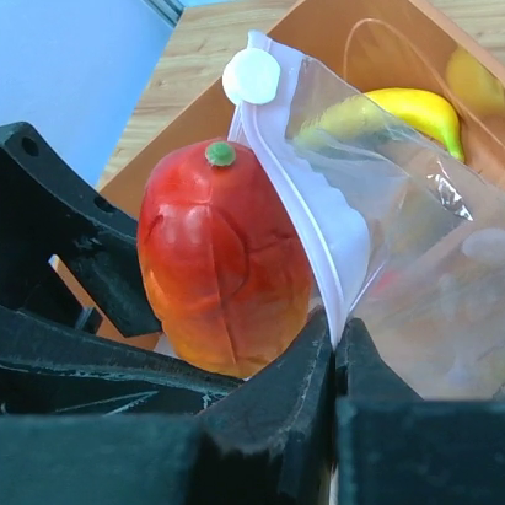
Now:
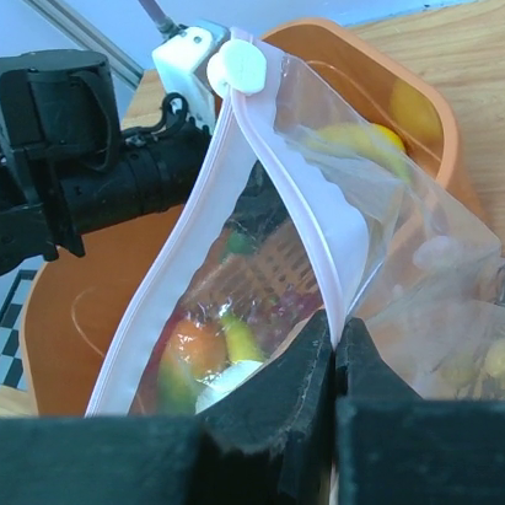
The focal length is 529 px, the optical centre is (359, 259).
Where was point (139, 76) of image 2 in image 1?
[178, 13]
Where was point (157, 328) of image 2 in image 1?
moved
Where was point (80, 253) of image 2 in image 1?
moved
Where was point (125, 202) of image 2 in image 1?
moved
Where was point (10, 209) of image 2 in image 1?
moved
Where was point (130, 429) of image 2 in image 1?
on the gripper
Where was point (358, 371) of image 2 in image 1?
on the gripper
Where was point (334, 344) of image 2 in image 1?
on the gripper
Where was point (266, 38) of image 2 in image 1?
out of view
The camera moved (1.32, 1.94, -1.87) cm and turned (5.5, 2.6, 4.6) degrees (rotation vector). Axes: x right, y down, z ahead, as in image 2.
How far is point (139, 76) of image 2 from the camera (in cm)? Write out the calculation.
In image 1: (178, 13)
Lens distortion: small
Corrected for the turn = (178, 13) rotated by (-5.5, -2.6, -4.6) degrees = (141, 84)
Disparity in y = 84 − 76 = 8 px, too small to triangulate
Estimated depth ≈ 94.4 cm
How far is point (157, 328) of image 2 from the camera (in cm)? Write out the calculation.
In image 1: it moved, so can't triangulate
Estimated depth ≈ 18.8 cm
